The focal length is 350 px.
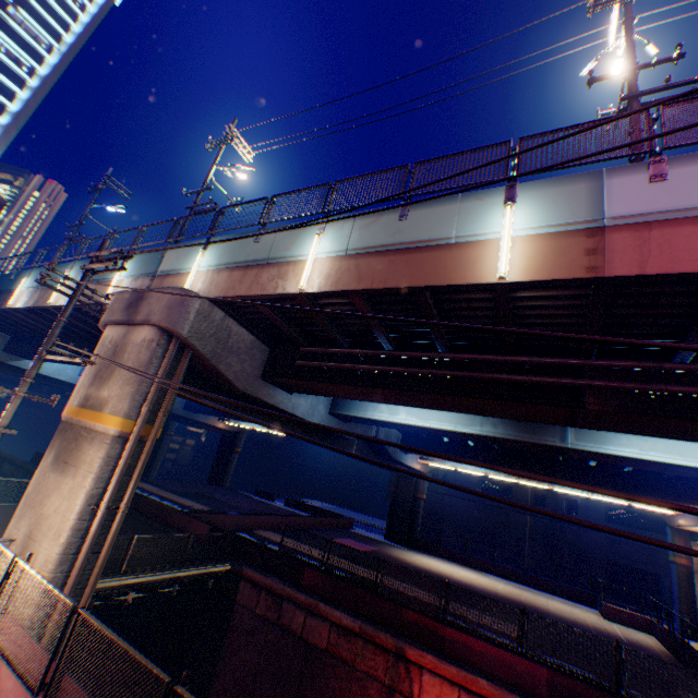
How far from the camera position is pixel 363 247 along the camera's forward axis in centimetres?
913

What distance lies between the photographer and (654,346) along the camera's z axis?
214 centimetres

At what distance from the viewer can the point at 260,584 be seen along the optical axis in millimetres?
15398

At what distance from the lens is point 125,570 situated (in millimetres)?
12086

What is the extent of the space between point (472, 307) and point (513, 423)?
7.67m

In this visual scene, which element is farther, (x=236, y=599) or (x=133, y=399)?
(x=236, y=599)

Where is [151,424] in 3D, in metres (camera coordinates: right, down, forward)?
(-5.91, 2.26, 10.41)

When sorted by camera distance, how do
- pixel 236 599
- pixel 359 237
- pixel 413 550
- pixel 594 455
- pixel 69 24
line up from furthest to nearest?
pixel 69 24
pixel 413 550
pixel 236 599
pixel 594 455
pixel 359 237

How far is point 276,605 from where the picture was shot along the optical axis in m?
14.7

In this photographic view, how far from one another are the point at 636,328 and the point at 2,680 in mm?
13528

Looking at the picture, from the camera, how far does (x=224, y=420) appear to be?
1721 inches

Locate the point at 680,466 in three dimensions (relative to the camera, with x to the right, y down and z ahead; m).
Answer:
(11.00, 3.89, 11.59)

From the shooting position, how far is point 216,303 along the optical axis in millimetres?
11719

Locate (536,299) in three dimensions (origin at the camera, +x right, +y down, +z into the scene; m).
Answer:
(4.22, -1.12, 7.87)

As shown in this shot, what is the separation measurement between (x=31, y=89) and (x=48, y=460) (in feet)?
161

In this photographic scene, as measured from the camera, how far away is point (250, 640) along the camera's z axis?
14.6 metres

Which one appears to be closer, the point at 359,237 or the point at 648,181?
the point at 648,181

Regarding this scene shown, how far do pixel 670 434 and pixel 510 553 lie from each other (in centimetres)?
3713

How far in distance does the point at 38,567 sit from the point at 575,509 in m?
46.0

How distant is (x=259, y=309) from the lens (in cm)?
1197

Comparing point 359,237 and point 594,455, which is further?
point 594,455

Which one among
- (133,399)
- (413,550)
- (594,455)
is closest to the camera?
(133,399)

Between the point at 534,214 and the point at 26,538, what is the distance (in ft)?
49.1
